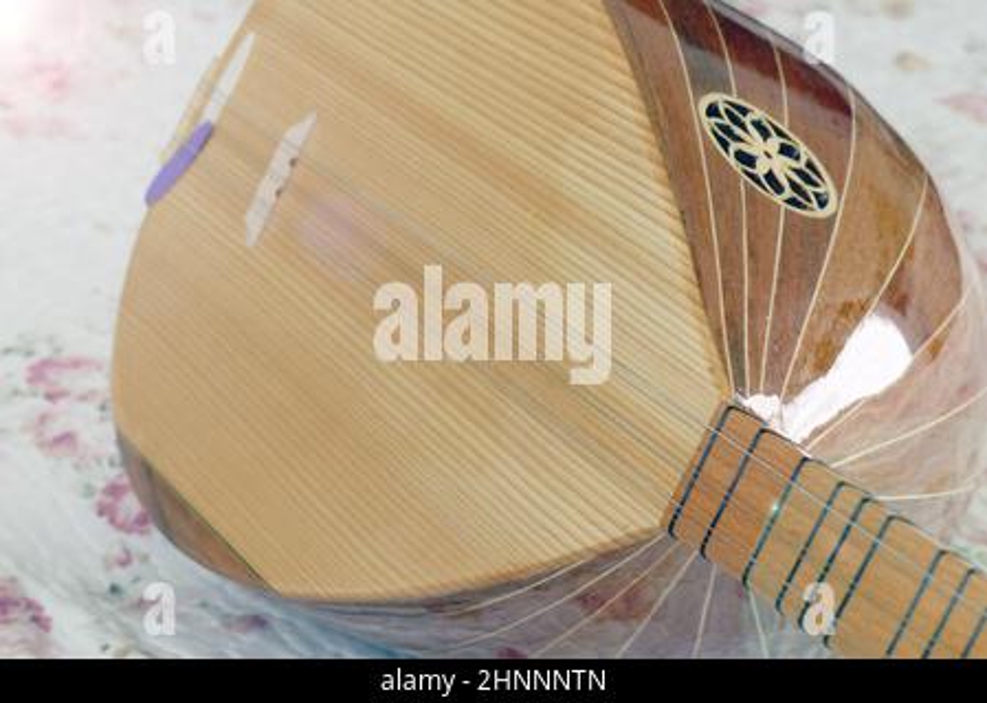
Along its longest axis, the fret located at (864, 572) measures 4 centimeters.
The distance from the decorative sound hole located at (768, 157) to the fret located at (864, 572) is 15 centimeters.
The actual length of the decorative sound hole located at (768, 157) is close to 5 centimeters.
